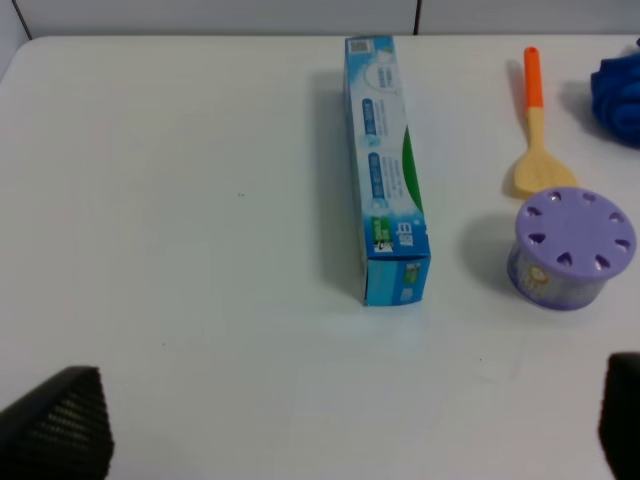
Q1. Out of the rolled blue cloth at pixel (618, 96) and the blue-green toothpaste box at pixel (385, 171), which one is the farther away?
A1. The rolled blue cloth.

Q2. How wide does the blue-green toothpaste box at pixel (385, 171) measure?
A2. 4.5 centimetres.

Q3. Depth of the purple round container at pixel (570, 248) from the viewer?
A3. 40.3 centimetres.

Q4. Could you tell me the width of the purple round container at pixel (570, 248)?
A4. 8.7 centimetres.

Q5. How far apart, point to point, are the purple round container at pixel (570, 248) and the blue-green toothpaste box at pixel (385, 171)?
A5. 13.6 centimetres.

